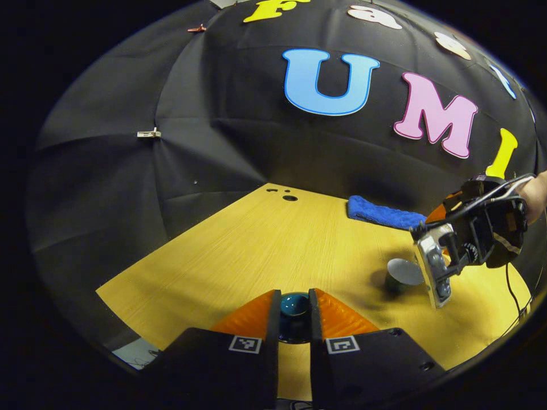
**The point at (x=391, y=152) — depth? Reply in plain English.**
Somewhere near 20.7 inches.

**Need depth of the point at (x=339, y=95) from the camera. Reply in plain English.**
Its depth is about 18.8 inches.

**What is the Euclidean distance between the point at (x=358, y=158) and the point at (x=168, y=184)? Reply in plain English.**
Somewhere around 28.7 inches.

